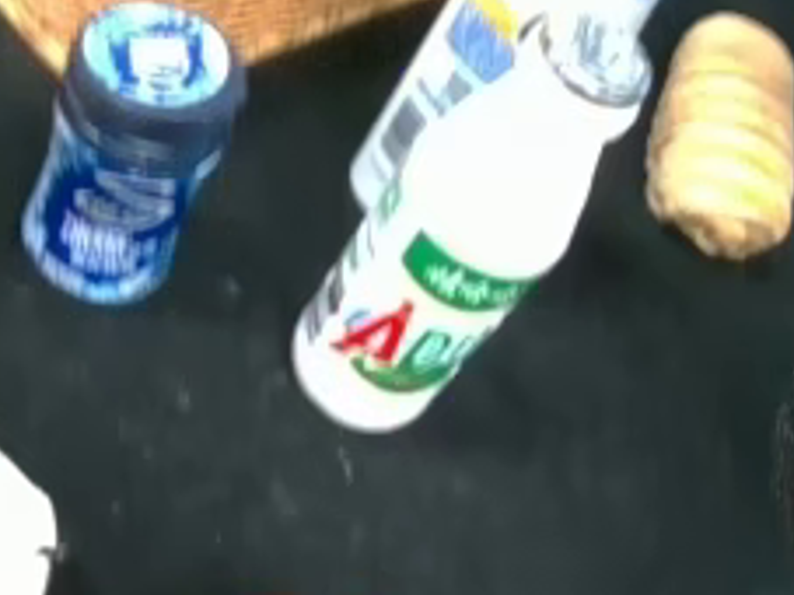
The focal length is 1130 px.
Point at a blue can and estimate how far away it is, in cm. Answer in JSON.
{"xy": [152, 82], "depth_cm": 30.5}
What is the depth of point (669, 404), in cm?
43.7
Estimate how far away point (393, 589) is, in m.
0.351
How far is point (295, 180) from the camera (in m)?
0.425
